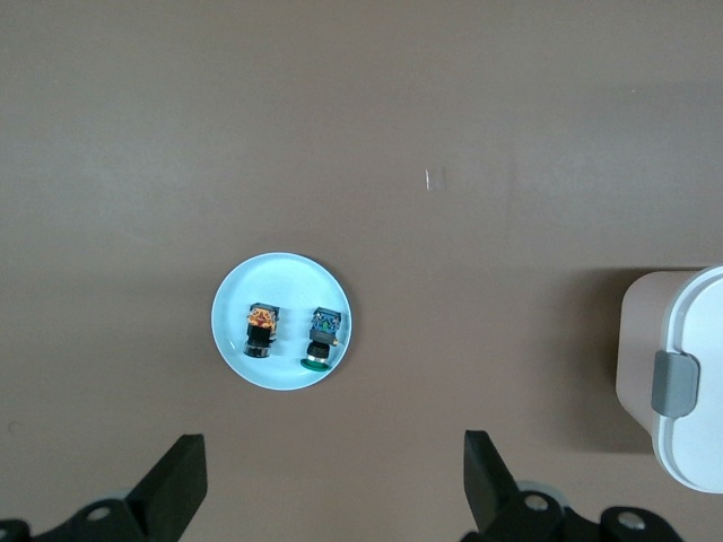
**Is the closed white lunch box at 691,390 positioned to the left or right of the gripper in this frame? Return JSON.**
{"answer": "right"}

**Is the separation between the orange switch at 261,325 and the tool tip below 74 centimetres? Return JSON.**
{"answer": true}

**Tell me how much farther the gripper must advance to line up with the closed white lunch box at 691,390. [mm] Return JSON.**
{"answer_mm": 256}

